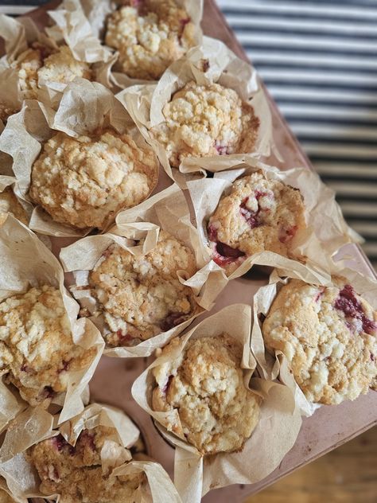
[request] What does the baked muffin located at column 91, row 177 measure lengthwise?
[a] 5.2 cm [b] 11.6 cm [c] 7.8 cm
[reply] c
